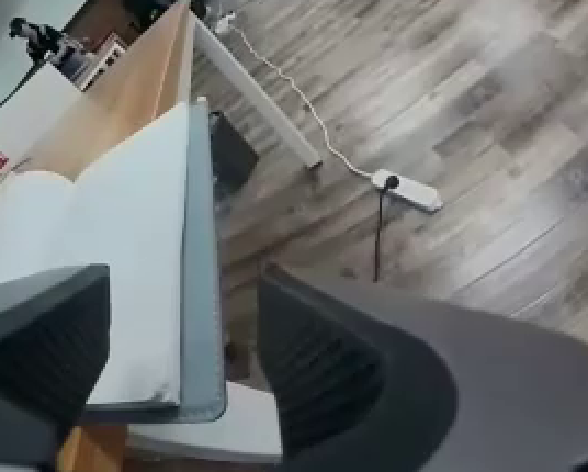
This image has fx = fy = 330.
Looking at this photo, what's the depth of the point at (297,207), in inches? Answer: 47.0 inches
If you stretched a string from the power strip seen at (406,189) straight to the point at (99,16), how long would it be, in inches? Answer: 193.2 inches
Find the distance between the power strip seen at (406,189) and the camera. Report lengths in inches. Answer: 37.5 inches
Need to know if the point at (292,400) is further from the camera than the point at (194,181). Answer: no
